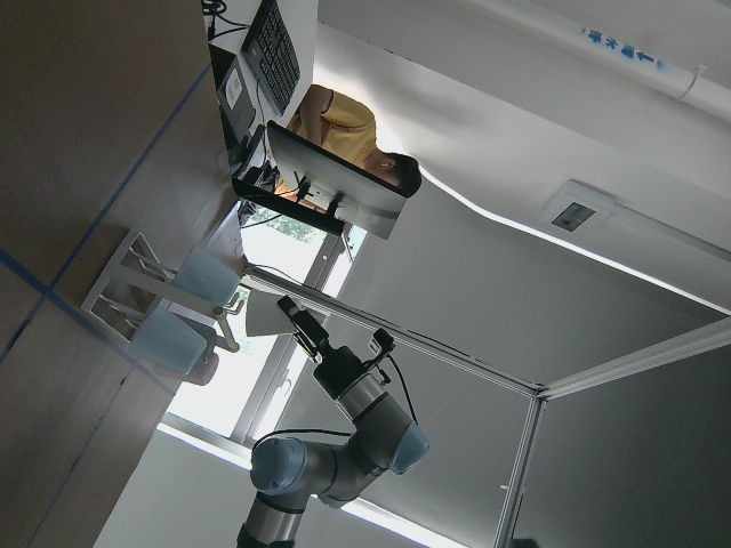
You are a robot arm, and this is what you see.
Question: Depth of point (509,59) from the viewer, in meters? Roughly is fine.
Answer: 2.31 m

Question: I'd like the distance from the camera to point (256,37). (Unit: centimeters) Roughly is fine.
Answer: 113 cm

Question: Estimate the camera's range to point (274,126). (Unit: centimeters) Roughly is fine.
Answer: 105 cm

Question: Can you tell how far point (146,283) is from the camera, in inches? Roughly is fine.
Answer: 29 in

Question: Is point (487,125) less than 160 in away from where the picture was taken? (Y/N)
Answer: Y

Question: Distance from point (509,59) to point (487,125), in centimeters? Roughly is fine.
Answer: 29 cm

